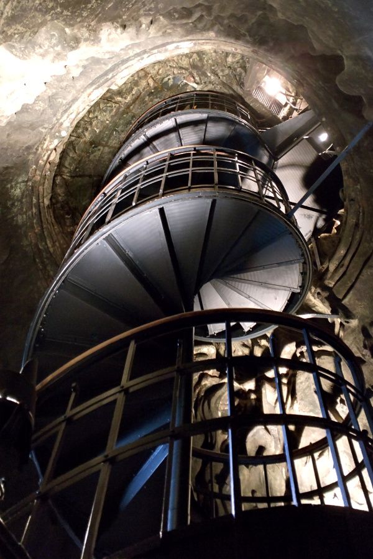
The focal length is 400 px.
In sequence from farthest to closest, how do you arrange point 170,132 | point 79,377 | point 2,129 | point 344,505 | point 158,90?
point 158,90 → point 170,132 → point 2,129 → point 79,377 → point 344,505

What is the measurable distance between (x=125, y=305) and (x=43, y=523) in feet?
8.99

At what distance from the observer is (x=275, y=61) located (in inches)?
273

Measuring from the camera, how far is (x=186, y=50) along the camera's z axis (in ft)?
24.5

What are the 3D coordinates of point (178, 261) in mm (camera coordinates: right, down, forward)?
(-110, -250, 5660)

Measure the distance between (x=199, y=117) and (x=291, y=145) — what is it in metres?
2.29

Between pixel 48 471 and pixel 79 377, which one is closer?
pixel 48 471

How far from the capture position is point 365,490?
9.66 feet

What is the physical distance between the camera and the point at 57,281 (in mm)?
5336

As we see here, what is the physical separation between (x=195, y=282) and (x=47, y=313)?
83.0 inches

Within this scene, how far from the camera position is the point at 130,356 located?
3.73 metres

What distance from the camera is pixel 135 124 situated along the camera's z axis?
9.63 metres

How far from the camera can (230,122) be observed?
26.3 ft

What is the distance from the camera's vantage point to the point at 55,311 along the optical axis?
5.50 metres

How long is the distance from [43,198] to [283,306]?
208 inches

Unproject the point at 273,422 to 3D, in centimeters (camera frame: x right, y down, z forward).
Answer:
(66, 108, 302)

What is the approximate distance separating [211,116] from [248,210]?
3414 millimetres

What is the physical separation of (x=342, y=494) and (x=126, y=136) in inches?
354

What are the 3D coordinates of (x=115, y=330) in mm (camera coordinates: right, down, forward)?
(-1010, 719, 5684)

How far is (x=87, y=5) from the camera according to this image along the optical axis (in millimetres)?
5297

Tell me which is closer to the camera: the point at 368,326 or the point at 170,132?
the point at 368,326

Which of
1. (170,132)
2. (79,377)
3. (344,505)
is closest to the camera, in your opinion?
(344,505)

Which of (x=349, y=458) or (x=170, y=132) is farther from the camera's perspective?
(x=170, y=132)
